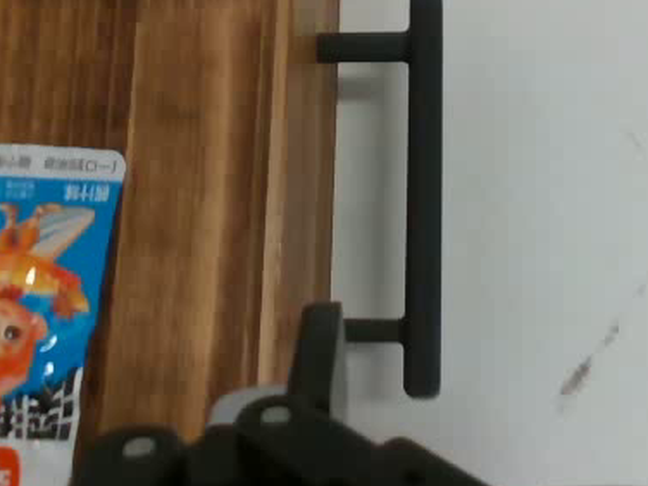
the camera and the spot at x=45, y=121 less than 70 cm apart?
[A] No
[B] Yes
B
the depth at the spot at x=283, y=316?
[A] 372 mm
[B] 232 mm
A
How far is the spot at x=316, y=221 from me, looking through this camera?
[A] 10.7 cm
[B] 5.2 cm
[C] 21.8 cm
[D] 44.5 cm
D
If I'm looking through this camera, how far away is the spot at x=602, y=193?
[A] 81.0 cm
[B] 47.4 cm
B
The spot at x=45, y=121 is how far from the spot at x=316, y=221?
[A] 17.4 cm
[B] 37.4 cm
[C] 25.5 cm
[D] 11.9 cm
D
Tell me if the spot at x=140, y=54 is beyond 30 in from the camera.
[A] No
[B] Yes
A
